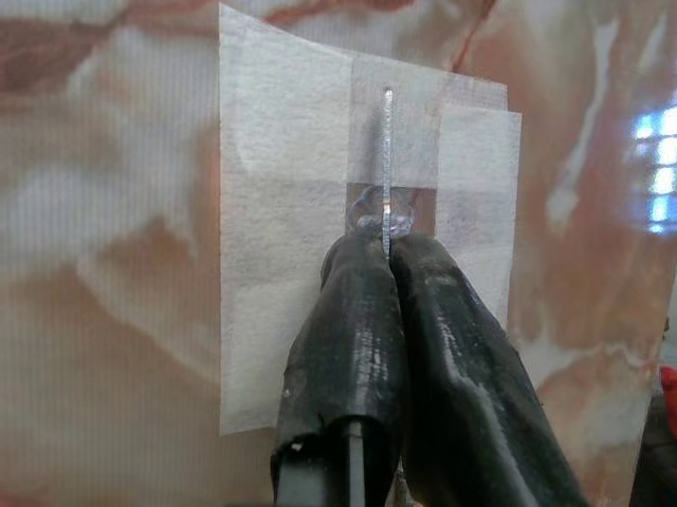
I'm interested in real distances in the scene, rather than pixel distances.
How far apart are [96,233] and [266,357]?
0.168 ft

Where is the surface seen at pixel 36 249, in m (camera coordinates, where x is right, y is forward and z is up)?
(-0.062, 0.088, -0.001)

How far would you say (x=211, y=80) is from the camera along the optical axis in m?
0.099

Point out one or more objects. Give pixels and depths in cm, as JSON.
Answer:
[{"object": "thin silver key", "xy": [387, 157], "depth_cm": 12.2}, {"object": "white tape", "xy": [287, 265], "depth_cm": 11.2}]

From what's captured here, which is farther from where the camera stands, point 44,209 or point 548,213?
point 548,213

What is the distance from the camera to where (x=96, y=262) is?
0.093 m

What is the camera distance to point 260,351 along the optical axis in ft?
0.370

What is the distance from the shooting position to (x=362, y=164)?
0.119 meters

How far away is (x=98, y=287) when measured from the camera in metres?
0.094

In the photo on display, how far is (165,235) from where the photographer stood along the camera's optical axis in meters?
0.099

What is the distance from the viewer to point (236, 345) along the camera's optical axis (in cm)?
10.9

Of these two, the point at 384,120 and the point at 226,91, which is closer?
the point at 226,91

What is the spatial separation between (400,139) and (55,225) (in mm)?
90

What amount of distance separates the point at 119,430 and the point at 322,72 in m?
0.102

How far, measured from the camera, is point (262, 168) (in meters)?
0.106

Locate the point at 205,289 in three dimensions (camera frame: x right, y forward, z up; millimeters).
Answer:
(-32, 104, -11)

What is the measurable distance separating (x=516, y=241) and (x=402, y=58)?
0.259 ft

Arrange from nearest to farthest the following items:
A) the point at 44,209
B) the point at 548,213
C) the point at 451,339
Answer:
the point at 451,339 → the point at 44,209 → the point at 548,213
